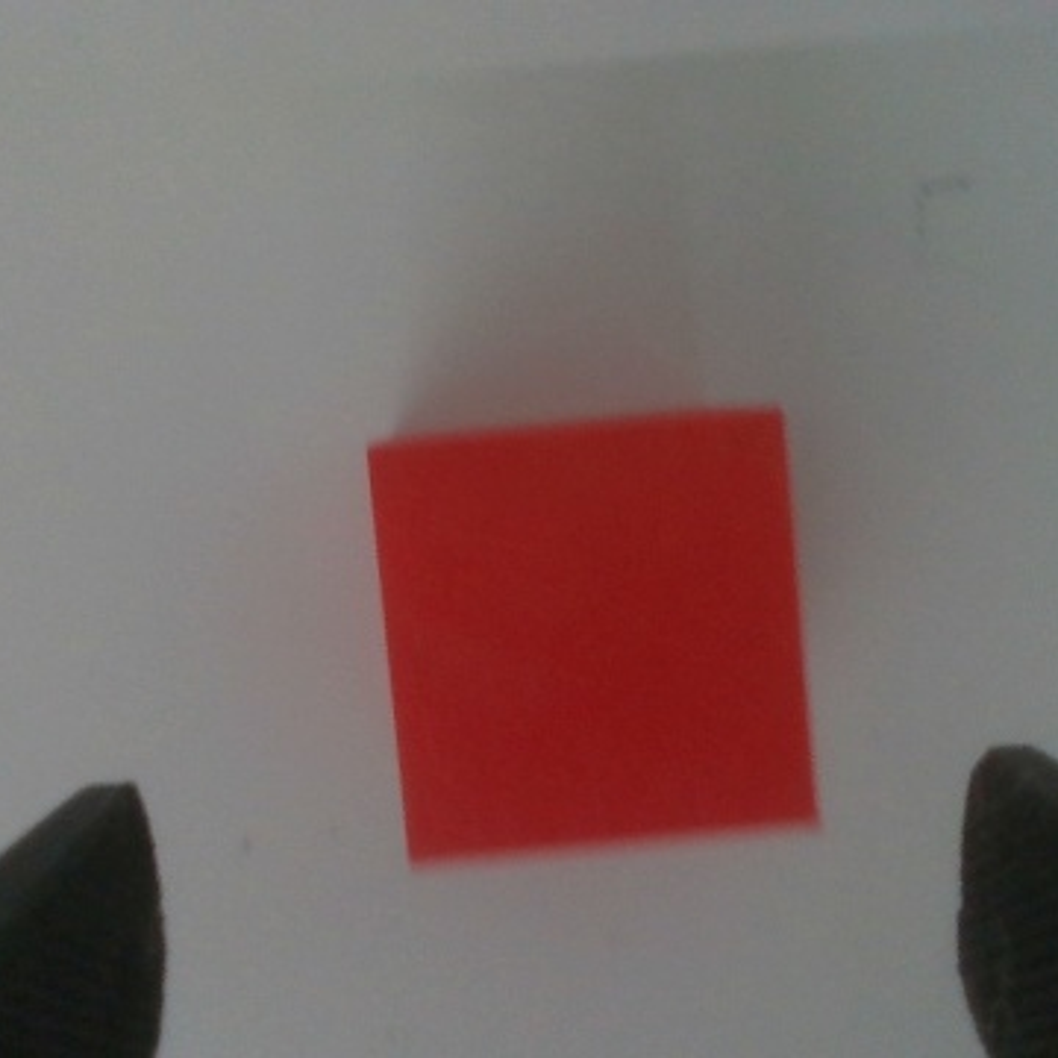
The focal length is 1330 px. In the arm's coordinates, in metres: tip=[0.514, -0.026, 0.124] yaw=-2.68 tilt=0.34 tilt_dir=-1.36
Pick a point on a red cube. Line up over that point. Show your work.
Red cube: at (583, 539)
Going straight down, the gripper lands at: (535, 779)
Gap right in the image ≈ 0.006 m
Gap up in the image ≈ 0.028 m
Image right, in the arm's axes = (cos(yaw), sin(yaw)) = (cos(-2.68), sin(-2.68)) = (-0.895, -0.445)
Image up, in the arm's axes = (-sin(yaw), cos(yaw)) = (0.445, -0.895)
Move = gap right × image right + gap up × image up = 0.006 × (-0.895, -0.445) + 0.028 × (0.445, -0.895) = (0.007, -0.028) m
New position = tip + move = (0.514, -0.026) + (0.007, -0.028) = (0.521, -0.054) m
Distance to move = √(0.007² + (-0.028)²) = 0.029 m
Lined up to begin with (within 0.02 m)? 0.029 ≥ 0.02, so no
